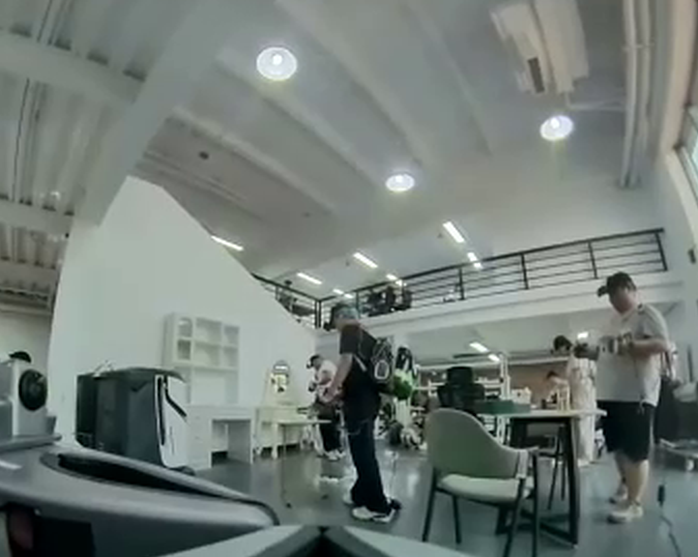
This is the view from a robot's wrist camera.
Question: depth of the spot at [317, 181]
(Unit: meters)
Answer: 7.014

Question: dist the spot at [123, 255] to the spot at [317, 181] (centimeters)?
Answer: 464.4

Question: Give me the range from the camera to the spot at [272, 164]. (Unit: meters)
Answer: 6.495

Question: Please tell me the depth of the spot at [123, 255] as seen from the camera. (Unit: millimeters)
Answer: 3164

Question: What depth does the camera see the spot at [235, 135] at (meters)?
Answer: 5.733

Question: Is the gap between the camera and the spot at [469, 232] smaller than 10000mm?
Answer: yes

